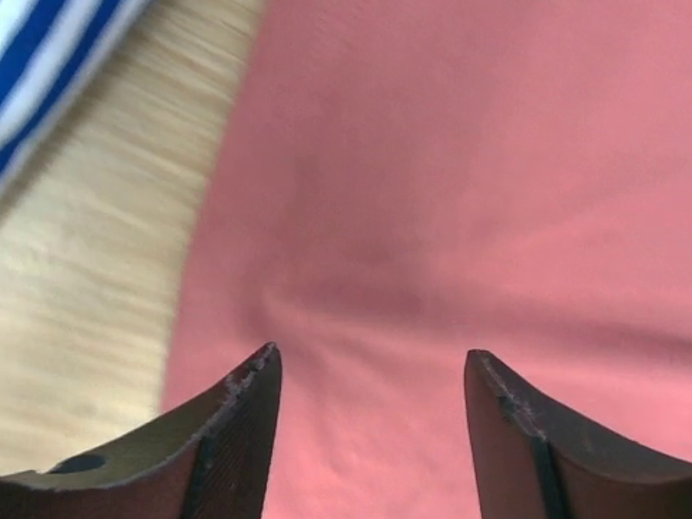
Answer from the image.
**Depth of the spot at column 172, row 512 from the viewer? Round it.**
7 centimetres

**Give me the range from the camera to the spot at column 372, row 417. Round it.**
19 centimetres

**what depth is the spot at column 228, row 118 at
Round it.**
15 centimetres

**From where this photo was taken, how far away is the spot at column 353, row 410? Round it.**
19 centimetres

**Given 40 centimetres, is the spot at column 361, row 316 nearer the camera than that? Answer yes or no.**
yes

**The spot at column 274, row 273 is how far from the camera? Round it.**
17 centimetres

